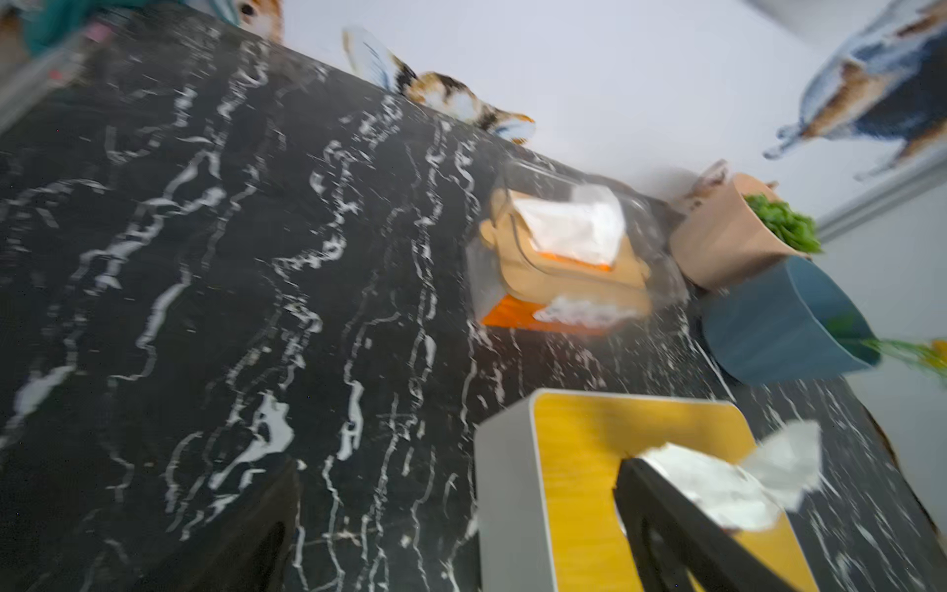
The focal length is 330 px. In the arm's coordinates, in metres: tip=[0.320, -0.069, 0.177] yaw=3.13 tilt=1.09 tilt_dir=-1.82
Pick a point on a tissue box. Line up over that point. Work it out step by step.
Tissue box: pixel (534, 290)
Going straight down, the gripper lands at: (364, 499)
Offset right in the image ≈ 0.102 m
Offset up in the image ≈ 0.135 m
Image right, in the arm's axes = (cos(yaw), sin(yaw)) = (cos(3.13), sin(3.13)) = (-1.000, 0.012)
Image up, in the arm's axes = (-sin(yaw), cos(yaw)) = (-0.012, -1.000)
Move = offset right · image right + offset up · image up = 0.102 · (-1.000, 0.012) + 0.135 · (-0.012, -1.000) = (-0.104, -0.134) m
Goal = tip + move = (0.320, -0.069) + (-0.104, -0.134) = (0.216, -0.203) m
Length of the move = √((-0.104)² + (-0.134)²) = 0.170 m
Lined up before the move (within 0.02 m)? 0.170 ≥ 0.02, so no
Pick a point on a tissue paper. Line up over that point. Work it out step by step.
Tissue paper: pixel (577, 229)
Going straight down, the gripper lands at: (364, 499)
Offset right in the image ≈ 0.125 m
Offset up in the image ≈ 0.174 m
Image right, in the arm's axes = (cos(yaw), sin(yaw)) = (cos(3.13), sin(3.13)) = (-1.000, 0.012)
Image up, in the arm's axes = (-sin(yaw), cos(yaw)) = (-0.012, -1.000)
Move = offset right · image right + offset up · image up = 0.125 · (-1.000, 0.012) + 0.174 · (-0.012, -1.000) = (-0.127, -0.172) m
Goal = tip + move = (0.320, -0.069) + (-0.127, -0.172) = (0.193, -0.241) m
Length of the move = √((-0.127)² + (-0.172)²) = 0.214 m
Lined up before the move (within 0.02 m)? 0.214 ≥ 0.02, so no
